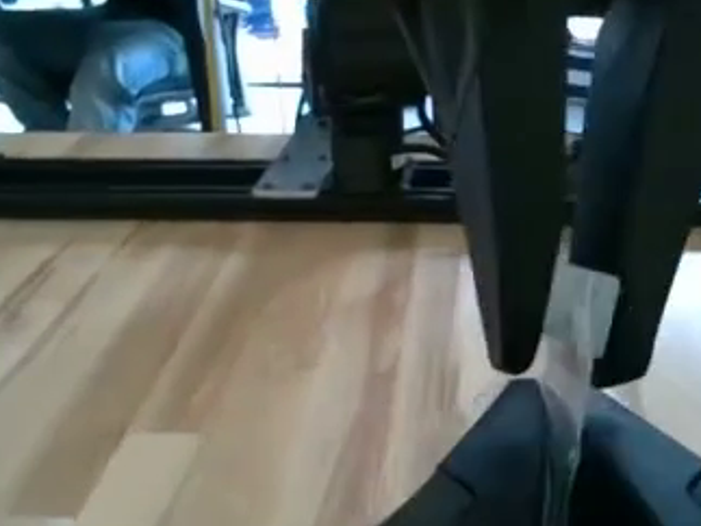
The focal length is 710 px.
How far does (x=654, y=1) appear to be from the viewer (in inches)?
3.90

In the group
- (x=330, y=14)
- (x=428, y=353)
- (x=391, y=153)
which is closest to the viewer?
(x=428, y=353)

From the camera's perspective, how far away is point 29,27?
231.0 cm

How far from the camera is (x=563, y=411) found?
0.084 m

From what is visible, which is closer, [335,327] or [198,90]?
[335,327]

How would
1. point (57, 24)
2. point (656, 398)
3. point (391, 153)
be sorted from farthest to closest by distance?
point (57, 24) → point (391, 153) → point (656, 398)

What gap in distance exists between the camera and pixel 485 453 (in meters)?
0.073

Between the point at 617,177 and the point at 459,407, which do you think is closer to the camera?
the point at 617,177

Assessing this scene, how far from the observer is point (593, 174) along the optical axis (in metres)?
0.099

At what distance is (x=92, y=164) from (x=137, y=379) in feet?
0.921

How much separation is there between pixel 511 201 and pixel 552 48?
0.022 m

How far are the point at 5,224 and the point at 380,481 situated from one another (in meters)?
0.404

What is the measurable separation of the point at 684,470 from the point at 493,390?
12.32 inches

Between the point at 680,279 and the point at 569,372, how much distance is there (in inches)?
15.75

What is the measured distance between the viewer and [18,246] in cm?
56.0

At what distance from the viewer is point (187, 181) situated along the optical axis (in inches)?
24.01

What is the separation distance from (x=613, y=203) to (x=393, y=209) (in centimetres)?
44.5

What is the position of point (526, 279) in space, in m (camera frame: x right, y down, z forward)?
(0.024, 0.002, 0.095)

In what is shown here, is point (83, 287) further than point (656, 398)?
Yes

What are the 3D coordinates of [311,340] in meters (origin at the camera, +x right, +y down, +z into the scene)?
(-0.021, 0.046, 0.427)

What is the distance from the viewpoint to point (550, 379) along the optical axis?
3.67 inches

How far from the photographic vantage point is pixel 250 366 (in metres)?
0.411

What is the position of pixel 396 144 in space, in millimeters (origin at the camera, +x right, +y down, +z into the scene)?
(36, -89, 534)
